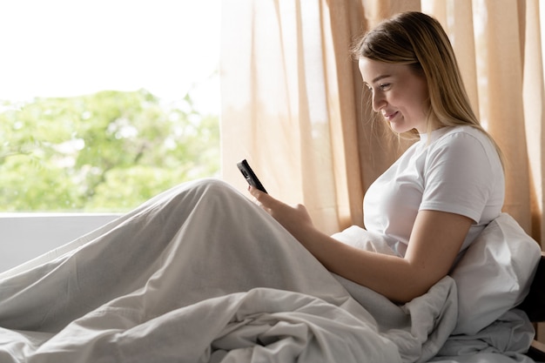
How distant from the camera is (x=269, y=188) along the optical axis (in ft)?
7.13

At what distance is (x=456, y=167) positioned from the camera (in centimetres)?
138

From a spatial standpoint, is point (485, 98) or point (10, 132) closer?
point (485, 98)

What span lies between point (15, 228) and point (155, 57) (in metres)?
0.97

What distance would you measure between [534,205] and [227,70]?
113 cm

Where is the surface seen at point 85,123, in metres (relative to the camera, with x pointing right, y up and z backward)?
(-1.03, 0.32, -3.50)

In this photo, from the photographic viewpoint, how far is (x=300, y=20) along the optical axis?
215cm

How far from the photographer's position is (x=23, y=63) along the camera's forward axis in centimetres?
273

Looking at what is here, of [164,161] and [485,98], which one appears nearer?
[485,98]

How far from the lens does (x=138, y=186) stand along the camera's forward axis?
3.69m

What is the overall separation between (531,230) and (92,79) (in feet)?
6.12

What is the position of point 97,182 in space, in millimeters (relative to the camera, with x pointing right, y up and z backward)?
(-985, -5, -3562)

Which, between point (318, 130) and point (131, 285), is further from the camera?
point (318, 130)

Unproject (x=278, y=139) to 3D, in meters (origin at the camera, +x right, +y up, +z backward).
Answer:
(0.02, 0.14, -2.17)

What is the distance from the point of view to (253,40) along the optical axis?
7.04 feet

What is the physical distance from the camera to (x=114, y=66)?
2773 mm

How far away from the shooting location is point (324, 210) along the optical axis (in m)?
2.17

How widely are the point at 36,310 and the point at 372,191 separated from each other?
882 mm

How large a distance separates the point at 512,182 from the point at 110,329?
1532 mm

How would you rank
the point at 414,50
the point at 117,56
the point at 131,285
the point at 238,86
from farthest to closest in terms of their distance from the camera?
the point at 117,56, the point at 238,86, the point at 414,50, the point at 131,285

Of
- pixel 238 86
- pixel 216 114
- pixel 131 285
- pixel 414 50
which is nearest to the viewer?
pixel 131 285

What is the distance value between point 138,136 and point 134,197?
0.36m

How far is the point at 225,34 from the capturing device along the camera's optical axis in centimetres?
214
